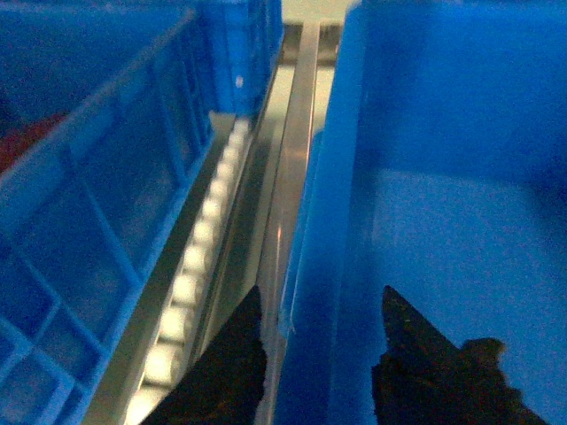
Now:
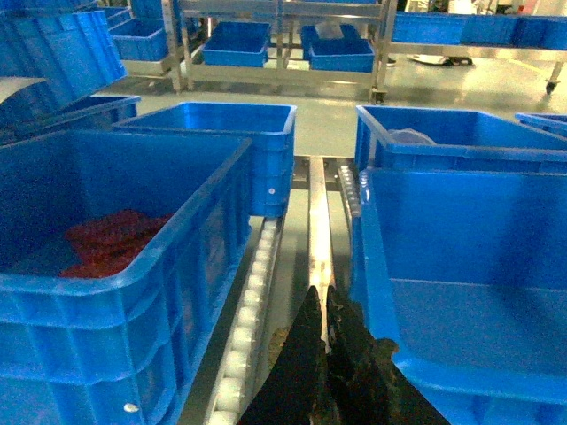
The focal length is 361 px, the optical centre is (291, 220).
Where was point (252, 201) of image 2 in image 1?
[216, 94]
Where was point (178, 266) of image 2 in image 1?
[27, 252]
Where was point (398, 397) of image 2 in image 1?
on the gripper
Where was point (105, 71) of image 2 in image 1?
out of view
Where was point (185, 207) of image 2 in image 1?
[35, 154]
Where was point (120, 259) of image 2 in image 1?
hidden
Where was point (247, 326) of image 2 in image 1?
[194, 272]
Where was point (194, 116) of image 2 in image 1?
out of view
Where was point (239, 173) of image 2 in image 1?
[176, 66]
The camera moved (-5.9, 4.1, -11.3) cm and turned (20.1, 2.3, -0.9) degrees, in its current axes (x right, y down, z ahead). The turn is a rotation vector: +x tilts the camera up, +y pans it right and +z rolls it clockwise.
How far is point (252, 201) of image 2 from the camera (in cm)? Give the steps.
Match in image 1: (216, 94)
Lens distortion: small
With the camera's turn undone = (216, 94) rotated by (-20.1, -2.3, 0.9) degrees = (206, 224)
Parallax in x = 206 − 252 = -46 px
Pixels from centre = 206 − 291 = -85 px
Depth = (focal length × move right − pixels from centre × move ahead) ÷ parallax = (361 × (-5.9) − (-85) × (-11.3)) ÷ (-46) = (-2129.9 − 960.5) ÷ (-46) = -3090.4 ÷ (-46) = 67.2 cm
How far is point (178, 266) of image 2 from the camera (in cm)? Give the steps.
Match in image 1: (27, 252)
Lens distortion: small
With the camera's turn undone = (27, 252) rotated by (-20.1, -2.3, 0.9) degrees = (-26, 388)
Parallax in x = -26 − 178 = -204 px
Pixels from centre = -26 − 291 = -317 px
Depth = (focal length × move right − pixels from centre × move ahead) ÷ parallax = (361 × (-5.9) − (-317) × (-11.3)) ÷ (-204) = (-2129.9 − 3582.1) ÷ (-204) = -5712 ÷ (-204) = 28.0 cm
